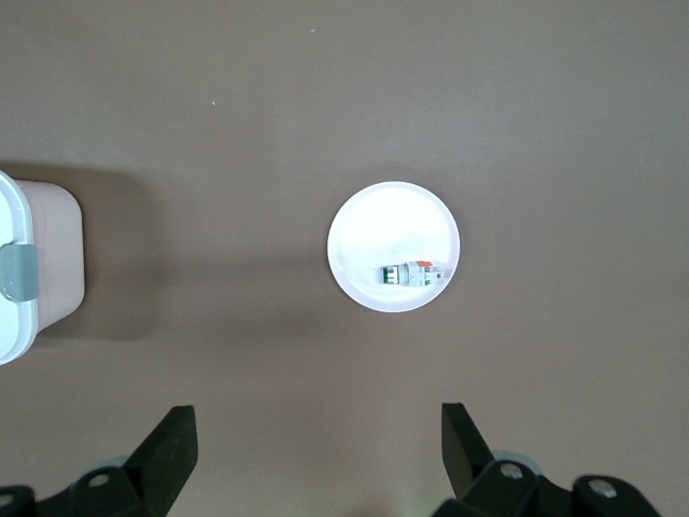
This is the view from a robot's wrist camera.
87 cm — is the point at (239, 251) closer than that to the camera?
Yes
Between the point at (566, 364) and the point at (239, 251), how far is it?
I get 51.5 cm.
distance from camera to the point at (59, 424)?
I'd say 66.6 cm.
